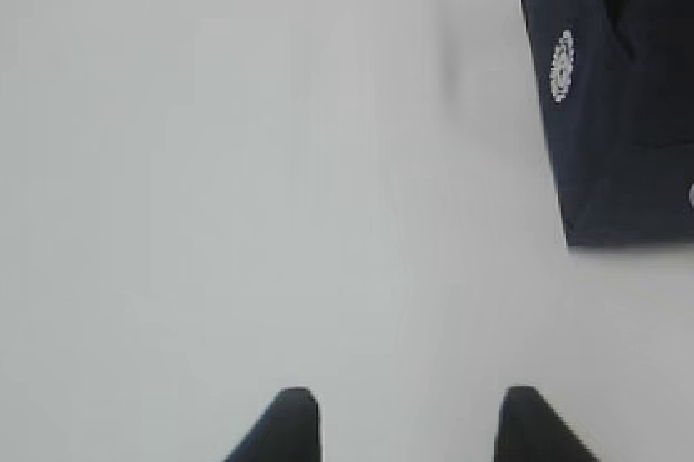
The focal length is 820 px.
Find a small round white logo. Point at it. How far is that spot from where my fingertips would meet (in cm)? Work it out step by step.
Where the fingertips would meet: pixel (412, 455), depth ≈ 12.0 cm
Small round white logo: pixel (560, 67), depth ≈ 36.3 cm
Ahead = object depth - fingertip depth = 36.3 - 12.0 = 24.3 cm
Right of the fingertips ≈ 7.0 cm
Down from the fingertips ≈ -10.7 cm
Total distance = √(ahead² + right² + down²) = √(24.3² + 7.0² + (-10.7)²) = 27.5 cm
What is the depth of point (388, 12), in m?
0.486
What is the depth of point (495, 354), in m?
0.342
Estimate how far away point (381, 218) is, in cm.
39.0
